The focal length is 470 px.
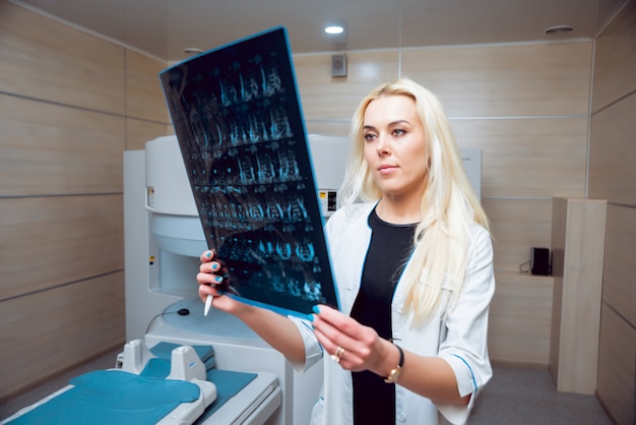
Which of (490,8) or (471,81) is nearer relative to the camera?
(490,8)

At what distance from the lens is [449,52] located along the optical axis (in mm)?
3738

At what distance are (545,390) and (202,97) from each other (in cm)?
337

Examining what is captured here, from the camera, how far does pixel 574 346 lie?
10.5ft

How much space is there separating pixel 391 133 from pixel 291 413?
1.24 metres

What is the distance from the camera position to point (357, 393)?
118cm

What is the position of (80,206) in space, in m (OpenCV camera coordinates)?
(-1.72, -0.04, 3.41)

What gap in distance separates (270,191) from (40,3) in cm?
303

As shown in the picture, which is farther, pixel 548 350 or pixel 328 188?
pixel 548 350

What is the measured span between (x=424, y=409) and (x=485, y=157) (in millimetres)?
2995

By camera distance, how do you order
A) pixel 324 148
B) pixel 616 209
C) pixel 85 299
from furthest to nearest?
pixel 85 299, pixel 616 209, pixel 324 148

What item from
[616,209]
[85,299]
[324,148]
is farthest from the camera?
[85,299]

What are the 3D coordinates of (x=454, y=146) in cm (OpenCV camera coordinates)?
(32, -15, 108)

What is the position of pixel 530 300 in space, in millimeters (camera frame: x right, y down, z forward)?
(1629, 673, 3592)

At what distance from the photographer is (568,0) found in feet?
9.07

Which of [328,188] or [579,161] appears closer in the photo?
[328,188]

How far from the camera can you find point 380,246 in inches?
45.2

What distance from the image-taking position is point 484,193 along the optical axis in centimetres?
378

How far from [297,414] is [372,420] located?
2.37ft

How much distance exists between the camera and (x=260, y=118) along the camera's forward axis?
2.28ft

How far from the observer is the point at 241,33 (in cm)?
342

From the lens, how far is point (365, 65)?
12.8 ft

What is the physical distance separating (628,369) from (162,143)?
2.67 m
